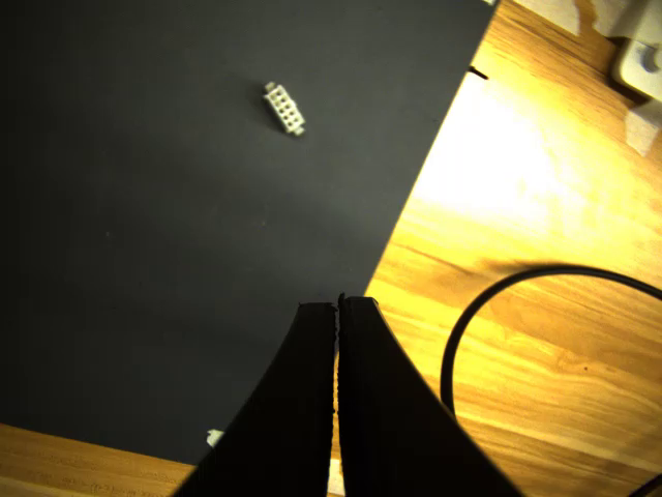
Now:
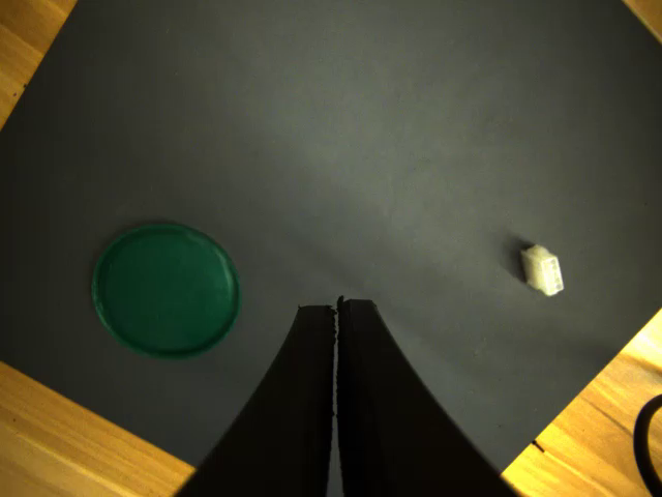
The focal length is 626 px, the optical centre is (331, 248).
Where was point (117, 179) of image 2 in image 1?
out of view
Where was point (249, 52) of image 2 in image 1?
out of view
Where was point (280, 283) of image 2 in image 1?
out of view
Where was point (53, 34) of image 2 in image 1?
out of view
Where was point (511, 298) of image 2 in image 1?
[182, 110]
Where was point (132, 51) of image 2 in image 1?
out of view
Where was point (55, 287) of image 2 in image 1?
out of view
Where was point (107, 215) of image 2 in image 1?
out of view
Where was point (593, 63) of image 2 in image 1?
out of view
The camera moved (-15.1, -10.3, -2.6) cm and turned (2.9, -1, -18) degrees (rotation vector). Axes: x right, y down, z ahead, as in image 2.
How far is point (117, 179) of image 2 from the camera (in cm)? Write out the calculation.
Match in image 1: out of view, so can't triangulate
Depth ≈ 32.7 cm
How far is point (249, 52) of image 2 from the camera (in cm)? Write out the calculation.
Match in image 1: out of view, so can't triangulate
Depth ≈ 31.7 cm
